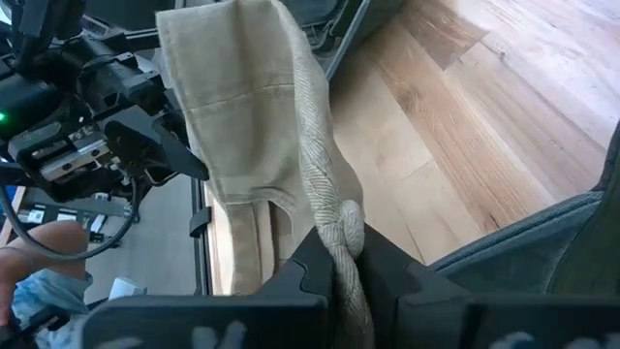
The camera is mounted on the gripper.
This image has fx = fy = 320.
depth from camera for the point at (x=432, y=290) 6.0 centimetres
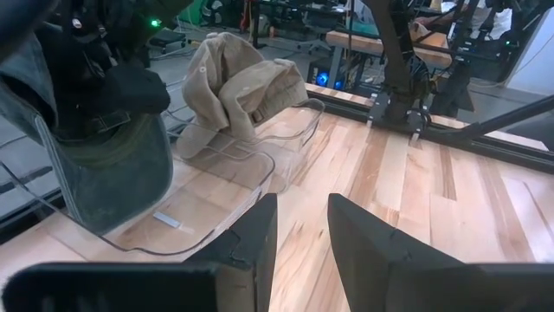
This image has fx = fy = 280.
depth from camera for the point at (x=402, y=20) 50.7 centimetres
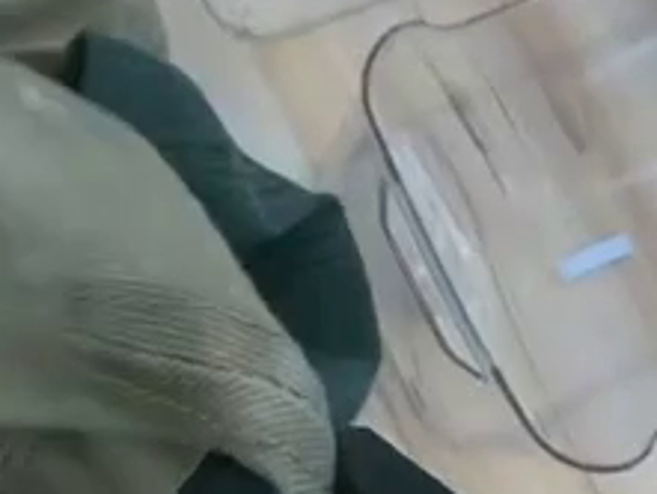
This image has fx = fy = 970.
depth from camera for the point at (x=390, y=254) 44.1 centimetres
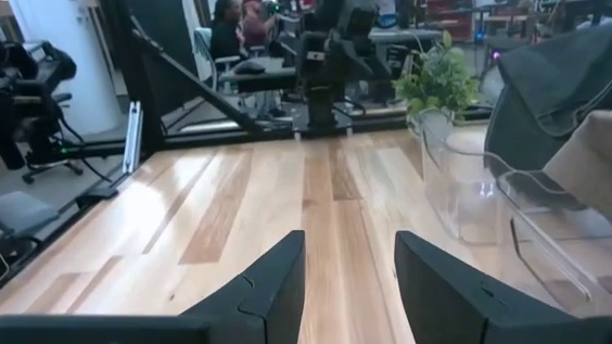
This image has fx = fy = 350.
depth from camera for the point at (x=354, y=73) 51.8 centimetres
